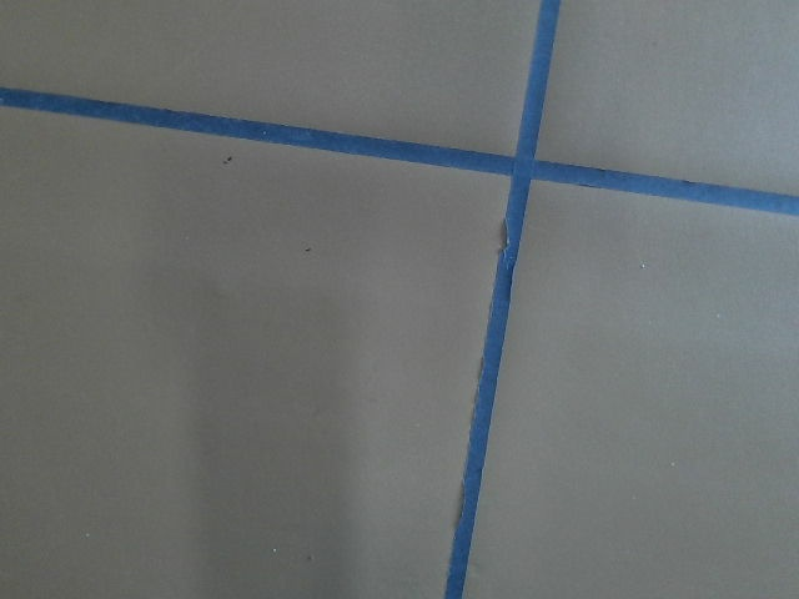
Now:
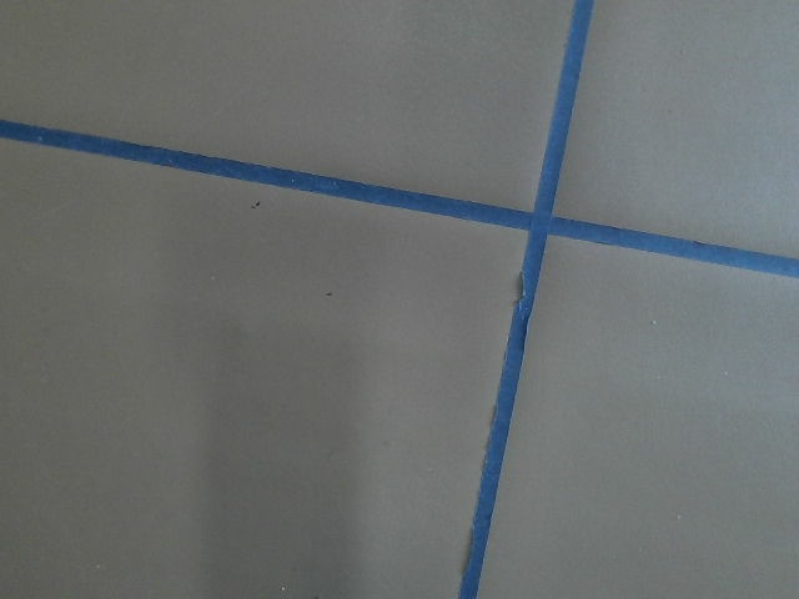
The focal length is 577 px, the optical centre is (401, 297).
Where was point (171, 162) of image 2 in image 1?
[138, 119]
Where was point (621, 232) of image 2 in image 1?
[607, 174]
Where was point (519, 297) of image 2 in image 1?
[504, 245]
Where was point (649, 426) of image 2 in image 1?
[641, 373]
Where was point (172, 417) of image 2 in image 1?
[154, 382]
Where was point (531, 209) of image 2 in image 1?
[513, 153]
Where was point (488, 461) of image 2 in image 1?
[477, 414]
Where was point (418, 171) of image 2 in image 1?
[395, 118]
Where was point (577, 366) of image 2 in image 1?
[565, 314]
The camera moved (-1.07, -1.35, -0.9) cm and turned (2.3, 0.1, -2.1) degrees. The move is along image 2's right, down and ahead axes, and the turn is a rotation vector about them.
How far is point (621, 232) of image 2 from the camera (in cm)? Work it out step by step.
Match in image 1: (607, 174)
Lens distortion: small
Without the rotation = (607, 174) rotated by (-2.3, -0.1, 2.1) degrees = (608, 206)
Parallax in y = 206 - 232 = -26 px
Pixels from centre = 206 - 297 = -91 px
Depth = (focal length · move down - pixels from centre · move ahead) / parallax = (577 · (-1.35) - (-91) · (-0.9)) / (-26) = (-778.95 - 81.9) / (-26) = -860.85 / (-26) = 33.1 cm
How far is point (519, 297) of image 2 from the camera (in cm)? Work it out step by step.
Match in image 1: (504, 245)
Lens distortion: small
Without the rotation = (504, 245) rotated by (-2.3, -0.1, 2.1) degrees = (504, 272)
Parallax in y = 272 - 297 = -25 px
Pixels from centre = 272 - 297 = -25 px
Depth = (focal length · move down - pixels from centre · move ahead) / parallax = (577 · (-1.35) - (-25) · (-0.9)) / (-25) = (-778.95 - 22.5) / (-25) = -801.45 / (-25) = 32.1 cm
